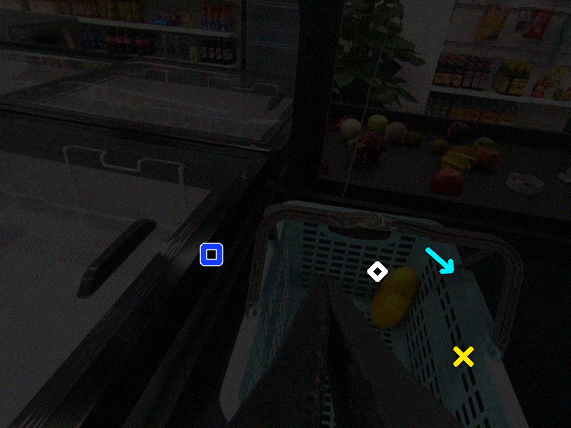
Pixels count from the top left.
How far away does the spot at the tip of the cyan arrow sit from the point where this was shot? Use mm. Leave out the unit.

508

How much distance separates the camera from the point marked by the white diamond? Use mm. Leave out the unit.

658

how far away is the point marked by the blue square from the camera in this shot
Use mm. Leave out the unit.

604

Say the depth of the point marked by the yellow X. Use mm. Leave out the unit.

428

